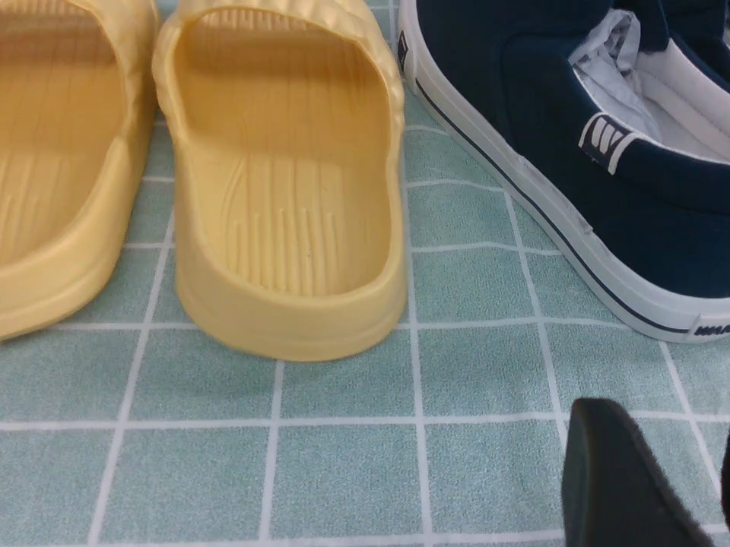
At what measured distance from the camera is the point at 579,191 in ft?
0.838

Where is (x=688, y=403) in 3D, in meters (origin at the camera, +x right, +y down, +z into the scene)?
(0.115, 0.046, 0.238)

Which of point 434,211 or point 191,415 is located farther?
point 434,211

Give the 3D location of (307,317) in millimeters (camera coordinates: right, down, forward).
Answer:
(-19, 14, 227)

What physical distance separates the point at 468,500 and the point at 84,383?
133 mm

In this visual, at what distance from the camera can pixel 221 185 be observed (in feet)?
0.909

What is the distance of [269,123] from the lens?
0.310m

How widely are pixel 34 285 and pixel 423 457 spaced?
139 millimetres

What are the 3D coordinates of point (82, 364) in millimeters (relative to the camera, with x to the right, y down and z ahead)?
(-96, 31, 241)

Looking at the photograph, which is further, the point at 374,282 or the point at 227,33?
the point at 227,33

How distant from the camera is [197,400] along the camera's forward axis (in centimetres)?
23.3

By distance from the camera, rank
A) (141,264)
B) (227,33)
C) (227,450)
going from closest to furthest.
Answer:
(227,450), (141,264), (227,33)

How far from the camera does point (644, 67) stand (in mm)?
288

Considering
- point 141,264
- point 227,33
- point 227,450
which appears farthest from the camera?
point 227,33

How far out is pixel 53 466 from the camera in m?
0.217

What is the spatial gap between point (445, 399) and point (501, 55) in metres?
0.151

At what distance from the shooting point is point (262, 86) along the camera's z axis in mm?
328

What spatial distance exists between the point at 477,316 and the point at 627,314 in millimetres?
57

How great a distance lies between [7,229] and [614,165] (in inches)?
8.57

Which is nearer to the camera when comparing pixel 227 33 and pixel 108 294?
pixel 108 294

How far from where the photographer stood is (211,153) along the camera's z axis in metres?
0.289

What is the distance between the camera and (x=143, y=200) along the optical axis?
0.296m

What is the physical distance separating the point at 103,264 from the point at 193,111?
83mm
